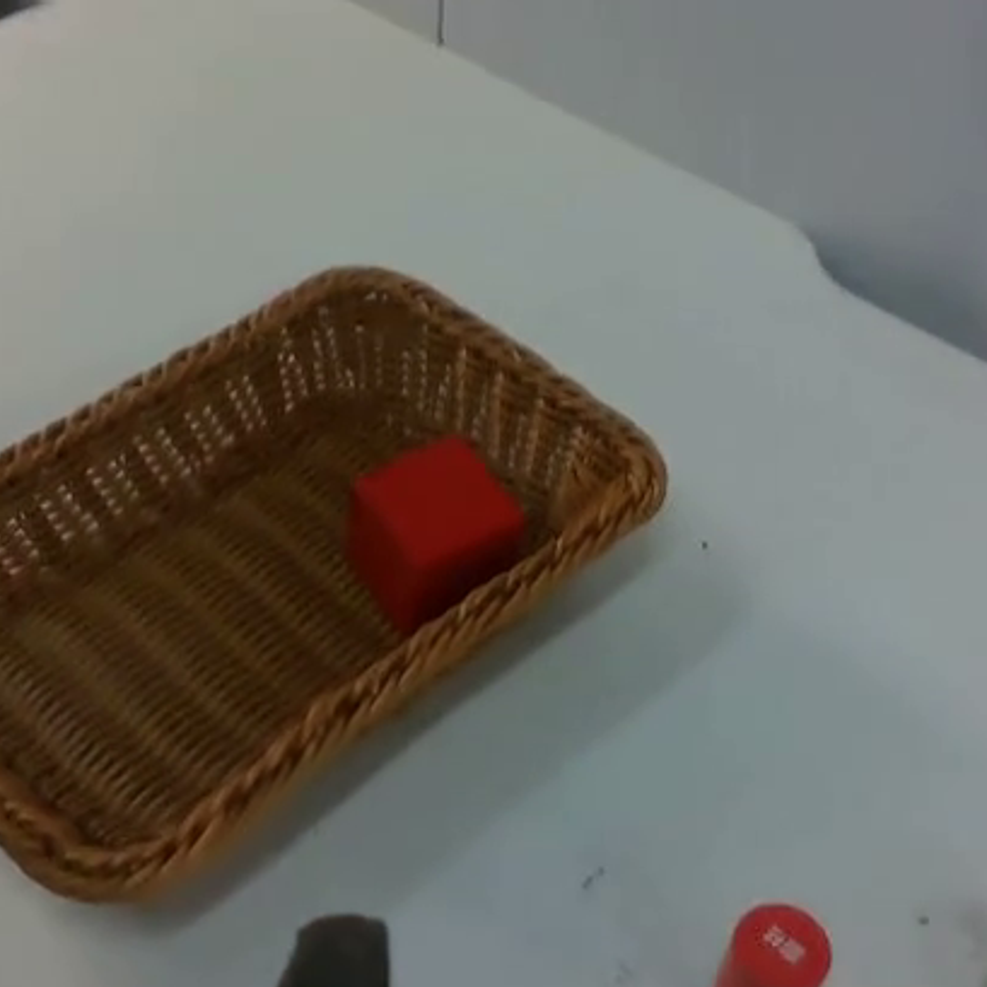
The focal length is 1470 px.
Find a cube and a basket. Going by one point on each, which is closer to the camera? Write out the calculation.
Cube: pixel (435, 529), depth: about 54.0 cm
Basket: pixel (203, 833), depth: about 46.6 cm
Depths: 46.6 < 54.0
Answer: basket
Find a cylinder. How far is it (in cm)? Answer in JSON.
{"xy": [768, 985], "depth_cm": 42.8}
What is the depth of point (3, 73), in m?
0.876
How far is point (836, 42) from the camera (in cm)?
69.5
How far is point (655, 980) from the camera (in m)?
0.494
